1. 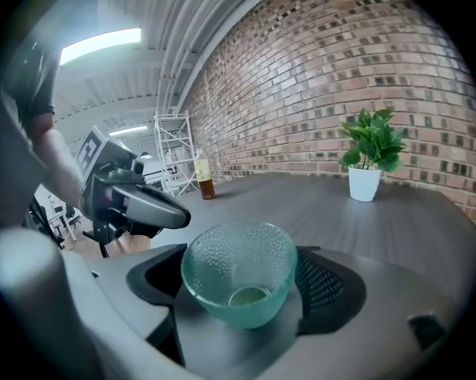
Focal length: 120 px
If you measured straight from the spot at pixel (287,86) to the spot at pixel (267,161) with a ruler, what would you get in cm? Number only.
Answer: 54.1
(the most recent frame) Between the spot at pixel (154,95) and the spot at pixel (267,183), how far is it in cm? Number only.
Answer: 365.0
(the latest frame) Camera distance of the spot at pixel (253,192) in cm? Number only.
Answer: 50.1
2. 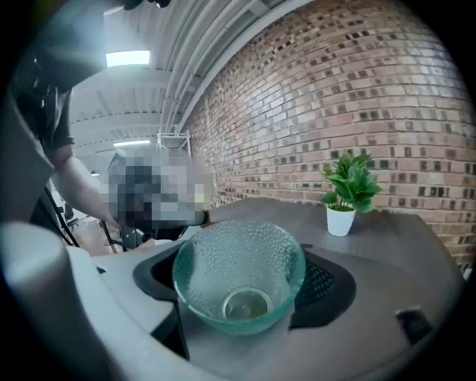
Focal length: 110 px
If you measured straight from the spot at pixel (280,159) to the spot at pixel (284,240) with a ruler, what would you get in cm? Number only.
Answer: 75.0
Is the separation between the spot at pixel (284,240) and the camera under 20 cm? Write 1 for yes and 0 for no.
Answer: 1
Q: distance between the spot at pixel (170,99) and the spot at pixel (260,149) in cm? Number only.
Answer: 207.0
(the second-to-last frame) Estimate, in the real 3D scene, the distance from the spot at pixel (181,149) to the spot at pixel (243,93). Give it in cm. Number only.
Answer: 247.1
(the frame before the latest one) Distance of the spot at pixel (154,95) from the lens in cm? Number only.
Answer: 210.0
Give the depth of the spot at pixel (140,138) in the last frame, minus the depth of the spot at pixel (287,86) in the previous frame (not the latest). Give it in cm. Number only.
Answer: 274.3
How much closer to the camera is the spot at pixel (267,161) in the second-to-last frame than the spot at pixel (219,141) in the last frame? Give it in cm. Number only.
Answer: 43.0
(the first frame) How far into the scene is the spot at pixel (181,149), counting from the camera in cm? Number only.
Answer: 276.9
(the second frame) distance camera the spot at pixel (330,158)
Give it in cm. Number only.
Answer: 50.0
